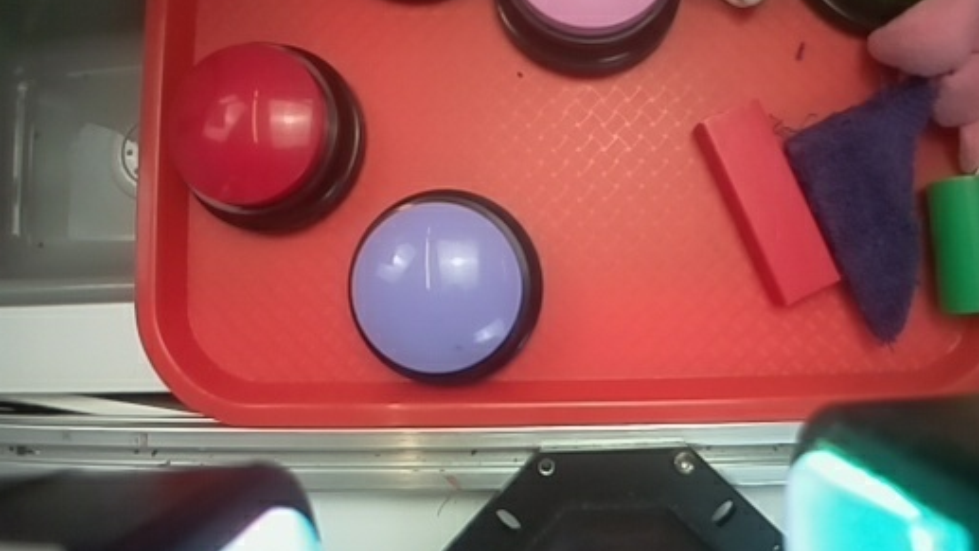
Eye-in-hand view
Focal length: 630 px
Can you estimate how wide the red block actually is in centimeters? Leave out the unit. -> 3.2
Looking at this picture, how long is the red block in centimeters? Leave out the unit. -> 8.8
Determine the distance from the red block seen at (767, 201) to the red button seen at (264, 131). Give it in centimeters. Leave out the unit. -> 21.7
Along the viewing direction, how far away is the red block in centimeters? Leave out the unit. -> 27.4
